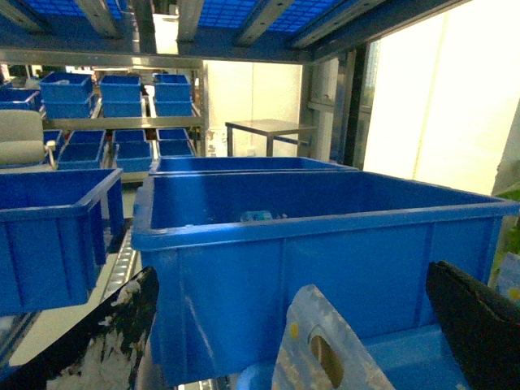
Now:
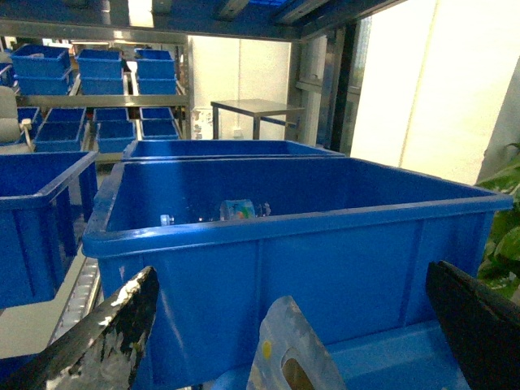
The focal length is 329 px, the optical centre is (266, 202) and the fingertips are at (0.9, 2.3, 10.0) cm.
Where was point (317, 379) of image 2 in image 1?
[340, 348]
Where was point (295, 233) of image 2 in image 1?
[315, 233]
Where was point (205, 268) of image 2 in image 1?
[235, 264]
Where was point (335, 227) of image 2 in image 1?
[350, 229]
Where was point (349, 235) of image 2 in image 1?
[363, 236]
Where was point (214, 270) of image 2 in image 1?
[243, 266]
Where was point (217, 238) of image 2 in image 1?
[246, 236]
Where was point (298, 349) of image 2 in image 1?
[323, 326]
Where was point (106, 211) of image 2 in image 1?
[147, 214]
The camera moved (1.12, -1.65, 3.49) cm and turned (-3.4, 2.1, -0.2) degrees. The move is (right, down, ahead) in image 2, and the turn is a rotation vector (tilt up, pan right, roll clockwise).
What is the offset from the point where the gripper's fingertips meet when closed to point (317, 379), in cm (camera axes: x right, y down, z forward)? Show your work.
In image 1: (340, 348)
Lens distortion: small
Corrected for the turn = (340, 348) rotated by (3.4, -2.1, 0.2) degrees = (325, 324)
Disparity in y = 324 - 379 = -55 px
Pixels from centre = 324 - 202 = 122 px
Depth = (focal length * move down - pixels from centre * move ahead) / disparity = (329 * (-1.65) - 122 * 3.49) / (-55) = (-542.85 - 425.78) / (-55) = -968.63 / (-55) = 17.6 cm
Right of the camera = (x - centre x) * depth / focal length = (317 - 266) * 17.6 / 329 = 2.7 cm
Down from the camera = (y - centre y) * depth / focal length = (379 - 202) * 17.6 / 329 = 9.5 cm
From the fingertips = (right, down, depth) - fingertips = (2.7, 9.5, 17.6) - (0.9, 2.3, 10.0) = (1.8, 7.2, 7.6) cm
Between the fingers? no
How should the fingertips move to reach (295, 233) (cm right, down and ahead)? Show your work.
In image 1: (315, 233)
Lens distortion: small
Corrected for the turn = (315, 233) rotated by (3.4, -2.1, 0.2) degrees = (302, 213)
Disparity in y = 213 - 233 = -20 px
Pixels from centre = 213 - 202 = 11 px
Depth = (focal length * move down - pixels from centre * move ahead) / disparity = (329 * (-1.65) - 11 * 3.49) / (-20) = (-542.85 - 38.39) / (-20) = -581.24 / (-20) = 29.1 cm
Right of the camera = (x - centre x) * depth / focal length = (295 - 266) * 29.1 / 329 = 2.6 cm
Down from the camera = (y - centre y) * depth / focal length = (233 - 202) * 29.1 / 329 = 2.7 cm
From the fingertips = (right, down, depth) - fingertips = (2.6, 2.7, 29.1) - (0.9, 2.3, 10.0) = (1.7, 0.4, 19.1) cm
Between the fingers? no
